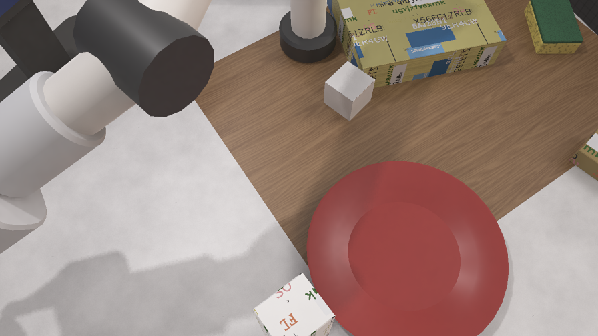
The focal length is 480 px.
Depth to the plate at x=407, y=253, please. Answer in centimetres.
55.6
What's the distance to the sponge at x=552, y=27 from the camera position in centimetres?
68.0
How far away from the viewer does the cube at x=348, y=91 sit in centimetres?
60.9
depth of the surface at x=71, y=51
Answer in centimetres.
68.7
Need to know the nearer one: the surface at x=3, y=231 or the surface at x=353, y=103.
surface at x=3, y=231
